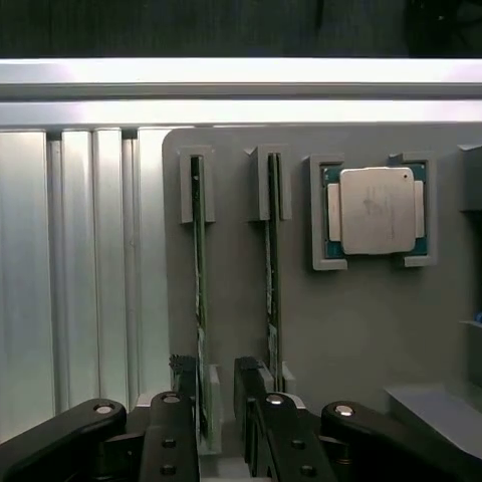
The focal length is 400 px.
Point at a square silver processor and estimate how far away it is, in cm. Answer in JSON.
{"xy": [377, 195], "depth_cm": 19.5}
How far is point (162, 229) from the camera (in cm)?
21.3
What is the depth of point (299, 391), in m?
0.209
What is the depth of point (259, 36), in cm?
106.2
